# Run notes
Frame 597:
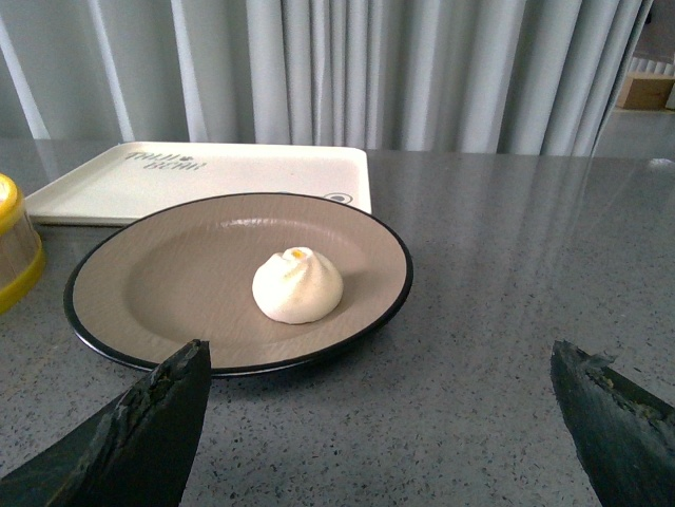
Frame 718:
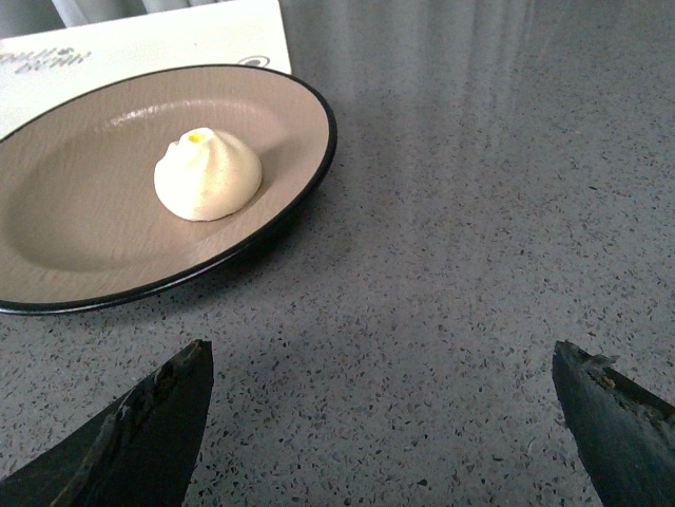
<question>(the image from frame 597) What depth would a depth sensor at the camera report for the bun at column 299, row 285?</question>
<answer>254 millimetres</answer>
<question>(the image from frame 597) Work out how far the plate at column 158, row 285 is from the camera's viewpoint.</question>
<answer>296 millimetres</answer>
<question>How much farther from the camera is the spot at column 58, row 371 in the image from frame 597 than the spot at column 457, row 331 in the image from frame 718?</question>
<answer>66 millimetres</answer>
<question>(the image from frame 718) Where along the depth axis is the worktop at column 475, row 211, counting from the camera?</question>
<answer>249 millimetres</answer>
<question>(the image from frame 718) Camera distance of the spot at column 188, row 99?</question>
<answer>307 millimetres</answer>
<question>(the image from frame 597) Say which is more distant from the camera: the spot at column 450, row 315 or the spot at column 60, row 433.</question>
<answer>the spot at column 450, row 315</answer>
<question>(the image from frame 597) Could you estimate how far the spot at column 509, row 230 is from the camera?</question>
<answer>444 millimetres</answer>
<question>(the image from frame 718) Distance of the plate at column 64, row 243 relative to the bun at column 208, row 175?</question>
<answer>94 millimetres</answer>
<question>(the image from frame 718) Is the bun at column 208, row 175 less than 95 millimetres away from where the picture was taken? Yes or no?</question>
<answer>no</answer>
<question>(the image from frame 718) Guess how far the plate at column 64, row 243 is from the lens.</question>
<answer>232 millimetres</answer>
